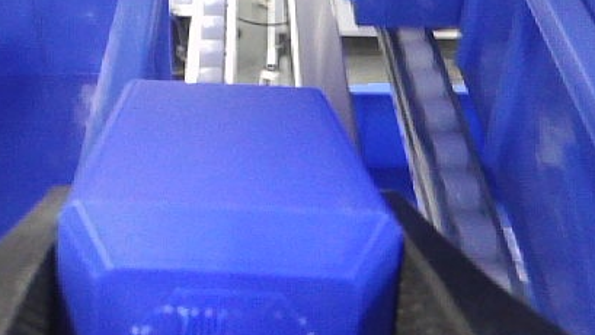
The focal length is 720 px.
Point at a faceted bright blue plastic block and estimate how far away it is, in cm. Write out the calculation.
Position in the image: (230, 242)
Endpoints: (59, 254), (396, 269)
Span in the image = √((396 − 59)² + (269 − 254)²) = 337 px
Real span ≈ 4.4 cm
Depth = focal length × real span / span in the image = 720 × 4.4 / 337 = 9.4 cm
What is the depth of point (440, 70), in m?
0.58
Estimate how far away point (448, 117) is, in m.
0.54
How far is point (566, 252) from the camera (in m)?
0.38
